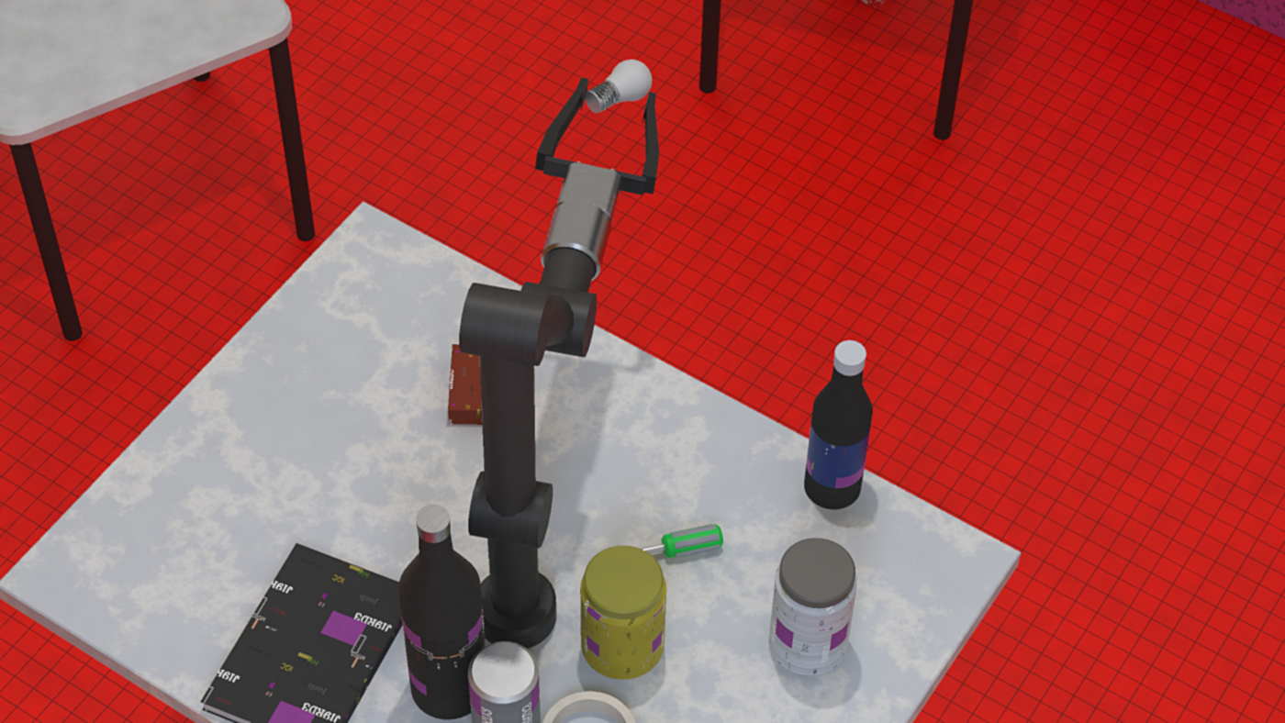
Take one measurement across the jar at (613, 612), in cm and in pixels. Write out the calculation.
True span: about 8.1 cm
Endpoints: (580, 612), (664, 612)
Span in the image = 664 - 580 = 84 px
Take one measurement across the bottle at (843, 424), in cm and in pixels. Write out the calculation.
True span: about 5.7 cm
Endpoints: (811, 421), (869, 428)
Span in the image = sqrt((869 - 811)^2 + (428 - 421)^2) = 58 px
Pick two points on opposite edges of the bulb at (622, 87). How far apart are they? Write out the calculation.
True span: about 7.2 cm
Endpoints: (595, 112), (646, 67)
Span in the image = sqrt((646 - 595)^2 + (112 - 67)^2) = 68 px
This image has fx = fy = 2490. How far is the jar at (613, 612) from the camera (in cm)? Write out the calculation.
Distance from the camera = focal length * true span / span in the image = 2490 * 8.1 / 84 = 240.1 cm
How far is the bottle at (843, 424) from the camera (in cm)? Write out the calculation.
Distance from the camera = focal length * true span / span in the image = 2490 * 5.7 / 58 = 244.7 cm
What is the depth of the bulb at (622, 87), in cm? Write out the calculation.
Distance from the camera = focal length * true span / span in the image = 2490 * 7.2 / 68 = 263.6 cm
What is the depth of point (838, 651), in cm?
244.2
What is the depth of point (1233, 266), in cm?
377.9
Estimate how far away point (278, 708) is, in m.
2.417
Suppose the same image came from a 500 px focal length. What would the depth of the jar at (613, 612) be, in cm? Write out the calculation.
Distance from the camera = focal length * true span / span in the image = 500 * 8.1 / 84 = 48.2 cm
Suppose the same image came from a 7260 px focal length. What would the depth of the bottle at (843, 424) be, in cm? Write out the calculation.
Distance from the camera = focal length * true span / span in the image = 7260 * 5.7 / 58 = 713.5 cm
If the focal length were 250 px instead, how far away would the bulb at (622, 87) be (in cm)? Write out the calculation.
Distance from the camera = focal length * true span / span in the image = 250 * 7.2 / 68 = 26.5 cm
